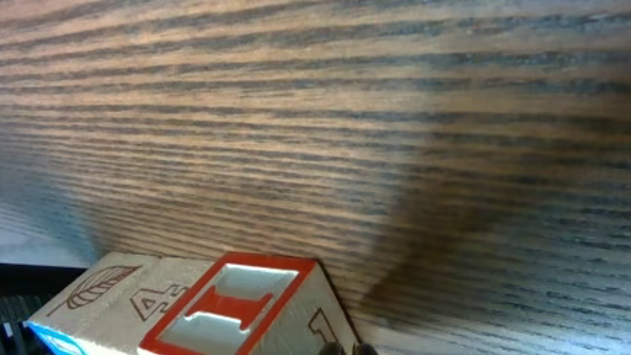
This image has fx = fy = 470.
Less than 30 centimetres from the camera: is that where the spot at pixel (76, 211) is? Yes
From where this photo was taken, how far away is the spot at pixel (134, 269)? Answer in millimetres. 139 millimetres
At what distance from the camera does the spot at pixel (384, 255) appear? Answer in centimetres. 8.7 centimetres
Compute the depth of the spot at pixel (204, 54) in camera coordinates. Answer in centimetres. 8.3 centimetres
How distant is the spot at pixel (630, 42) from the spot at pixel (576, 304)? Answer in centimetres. 4.1 centimetres
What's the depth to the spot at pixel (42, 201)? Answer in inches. 6.4 inches
